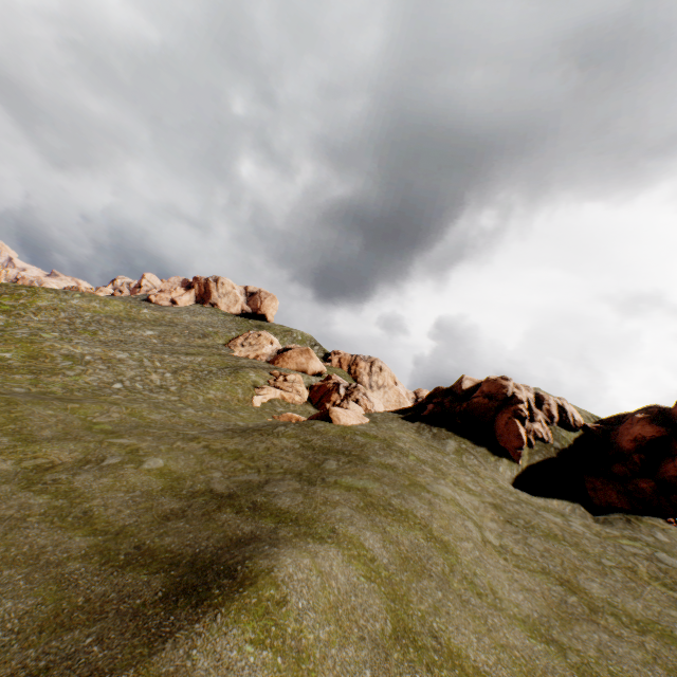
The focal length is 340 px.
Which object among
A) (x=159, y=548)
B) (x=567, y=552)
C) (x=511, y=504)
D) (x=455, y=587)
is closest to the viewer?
(x=159, y=548)

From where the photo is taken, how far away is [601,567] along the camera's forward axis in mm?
11844

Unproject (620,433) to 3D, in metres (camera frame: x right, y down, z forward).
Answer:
(18.69, 6.28, 22.44)

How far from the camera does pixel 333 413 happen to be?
21.6m

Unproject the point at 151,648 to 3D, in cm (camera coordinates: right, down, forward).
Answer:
(-262, 435, 474)

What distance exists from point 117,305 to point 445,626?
7844cm

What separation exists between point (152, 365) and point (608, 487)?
41.8 meters

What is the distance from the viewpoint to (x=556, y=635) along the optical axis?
8.26 meters

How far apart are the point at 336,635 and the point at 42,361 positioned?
36508mm

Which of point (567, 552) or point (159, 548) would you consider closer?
point (159, 548)

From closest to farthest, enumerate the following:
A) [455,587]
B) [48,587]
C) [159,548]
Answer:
[48,587] < [159,548] < [455,587]

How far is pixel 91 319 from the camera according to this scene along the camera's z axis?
5781 centimetres

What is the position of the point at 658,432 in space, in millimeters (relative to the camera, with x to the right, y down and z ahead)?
(19039, 5570, 20141)

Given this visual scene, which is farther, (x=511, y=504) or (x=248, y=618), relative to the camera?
(x=511, y=504)

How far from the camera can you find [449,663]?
20.7 ft

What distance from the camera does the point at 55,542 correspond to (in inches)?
317

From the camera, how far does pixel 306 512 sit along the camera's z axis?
10.0 meters

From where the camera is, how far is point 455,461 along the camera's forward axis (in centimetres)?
1900

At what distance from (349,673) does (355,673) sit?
137 millimetres

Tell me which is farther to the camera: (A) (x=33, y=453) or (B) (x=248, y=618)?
(A) (x=33, y=453)

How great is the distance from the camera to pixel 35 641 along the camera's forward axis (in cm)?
504

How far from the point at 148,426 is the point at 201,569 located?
50.6 feet

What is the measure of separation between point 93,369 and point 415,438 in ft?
100
